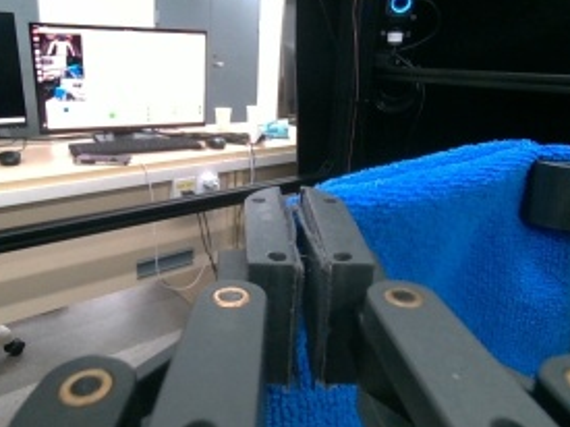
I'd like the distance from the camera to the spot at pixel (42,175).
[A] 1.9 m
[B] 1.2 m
[B]

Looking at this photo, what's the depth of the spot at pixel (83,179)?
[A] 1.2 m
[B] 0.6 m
[A]

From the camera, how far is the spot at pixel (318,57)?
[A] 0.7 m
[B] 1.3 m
[B]

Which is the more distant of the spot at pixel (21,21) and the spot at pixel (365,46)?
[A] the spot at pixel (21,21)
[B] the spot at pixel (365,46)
[A]

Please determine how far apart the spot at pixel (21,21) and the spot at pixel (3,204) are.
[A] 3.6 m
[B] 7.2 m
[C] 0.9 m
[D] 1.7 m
[C]

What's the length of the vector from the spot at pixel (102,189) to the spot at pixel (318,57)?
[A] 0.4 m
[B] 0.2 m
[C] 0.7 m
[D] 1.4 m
[C]

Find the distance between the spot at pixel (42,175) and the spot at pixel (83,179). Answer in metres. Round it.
0.1 m.

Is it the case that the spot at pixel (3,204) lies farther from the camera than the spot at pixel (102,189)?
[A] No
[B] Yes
[A]

